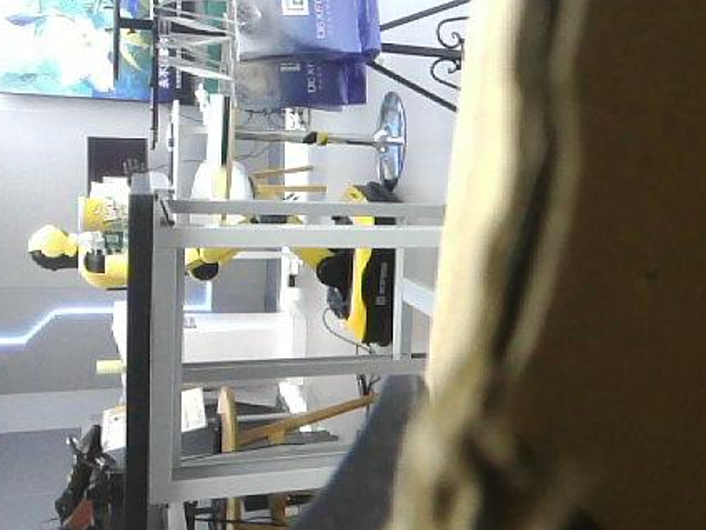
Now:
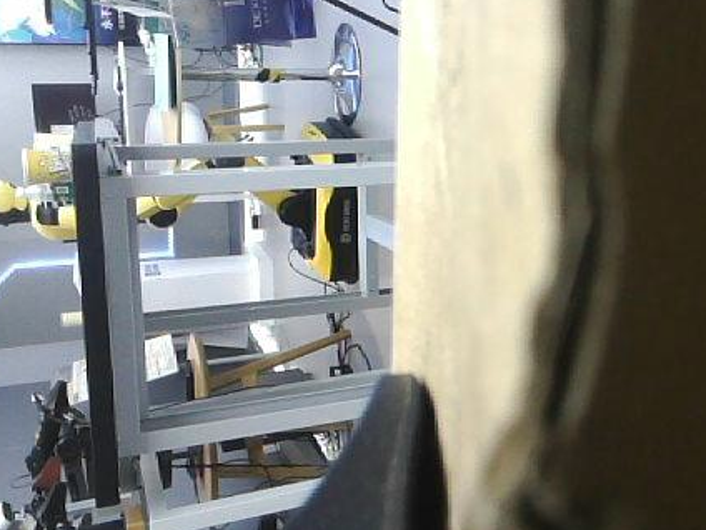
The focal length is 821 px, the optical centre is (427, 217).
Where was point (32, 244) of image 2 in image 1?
[75, 290]
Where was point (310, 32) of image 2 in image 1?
[360, 99]
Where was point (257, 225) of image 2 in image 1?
[293, 284]
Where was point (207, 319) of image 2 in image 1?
[238, 373]
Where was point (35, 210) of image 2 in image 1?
[84, 257]
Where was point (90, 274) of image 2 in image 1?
[136, 320]
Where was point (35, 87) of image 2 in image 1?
[91, 139]
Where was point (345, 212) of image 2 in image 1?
[382, 274]
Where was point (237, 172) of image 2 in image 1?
[279, 229]
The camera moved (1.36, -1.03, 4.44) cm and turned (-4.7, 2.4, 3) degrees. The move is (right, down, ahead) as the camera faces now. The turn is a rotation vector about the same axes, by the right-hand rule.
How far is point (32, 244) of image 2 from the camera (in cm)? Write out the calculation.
Match in image 1: (75, 290)
Lens distortion: small
Corrected for the turn = (75, 290) rotated by (4.7, -2.4, -3) degrees = (38, 243)
Disparity in x = 38 - 32 = 6 px, too small to triangulate
Estimated depth ≈ 617.9 cm
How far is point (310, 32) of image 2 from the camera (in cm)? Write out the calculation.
Match in image 1: (360, 99)
Lens distortion: small
Corrected for the turn = (360, 99) rotated by (4.7, -2.4, -3) degrees = (316, 33)
Disparity in x = 316 - 310 = 6 px, too small to triangulate
Estimated depth ≈ 285.4 cm
